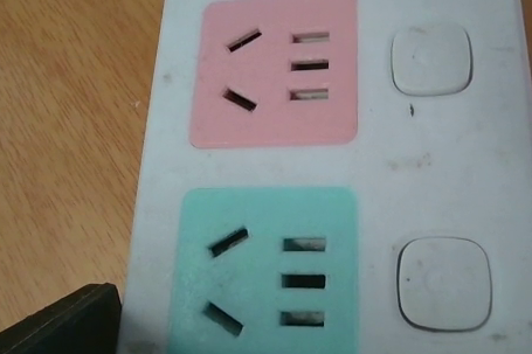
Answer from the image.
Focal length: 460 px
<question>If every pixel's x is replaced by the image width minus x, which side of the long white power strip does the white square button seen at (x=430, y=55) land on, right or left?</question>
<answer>Left</answer>
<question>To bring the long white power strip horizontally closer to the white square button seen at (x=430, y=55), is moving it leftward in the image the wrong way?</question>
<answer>Yes</answer>
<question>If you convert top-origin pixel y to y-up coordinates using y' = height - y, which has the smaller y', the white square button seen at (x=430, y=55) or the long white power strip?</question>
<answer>The long white power strip</answer>
